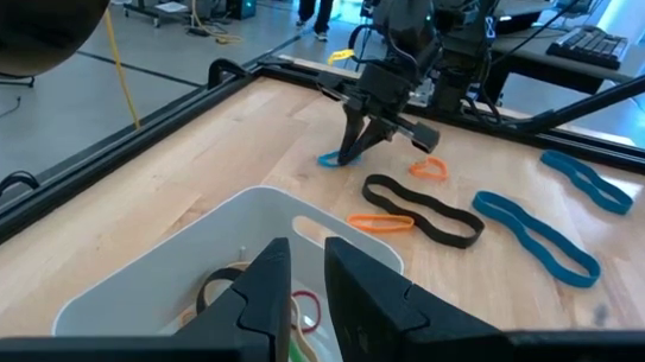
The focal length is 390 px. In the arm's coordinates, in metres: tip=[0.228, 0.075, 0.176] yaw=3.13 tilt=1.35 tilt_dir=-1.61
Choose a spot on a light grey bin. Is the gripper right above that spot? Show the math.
Light grey bin: at (136, 304)
Spot straight below the gripper: below the picture
Error right in the picture ≈ -0.081 m
Error up in the picture ≈ 0.088 m
Picture right, in the arm's axes = (cos(yaw), sin(yaw)) = (cos(3.13), sin(3.13)) = (-1.000, 0.012)
Picture up, in the arm's axes = (-sin(yaw), cos(yaw)) = (-0.012, -1.000)
Move = error right × picture right + error up × picture up = -0.081 × (-1.000, 0.012) + 0.088 × (-0.012, -1.000) = (0.080, -0.089) m
New position = tip + move = (0.228, 0.075) + (0.080, -0.089) = (0.308, -0.014) m
Distance to move = √(0.080² + (-0.089)²) = 0.120 m
Lined up (within 0.02 m)? 0.120 ≥ 0.02, so no
